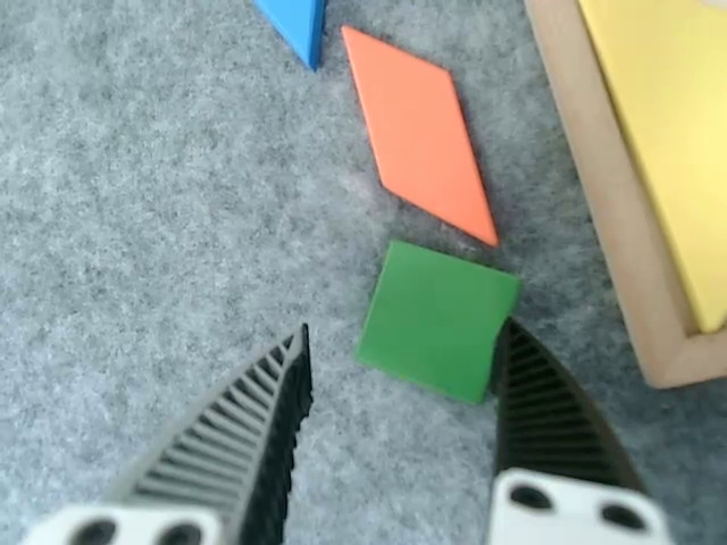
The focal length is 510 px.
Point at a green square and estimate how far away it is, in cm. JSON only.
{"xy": [437, 320], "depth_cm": 13.5}
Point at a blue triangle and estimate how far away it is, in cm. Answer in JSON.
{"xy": [293, 22], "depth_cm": 15.0}
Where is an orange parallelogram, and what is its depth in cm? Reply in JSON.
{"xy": [422, 133], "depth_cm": 13.8}
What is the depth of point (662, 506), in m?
0.129
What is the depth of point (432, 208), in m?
0.137
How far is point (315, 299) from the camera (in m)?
0.154
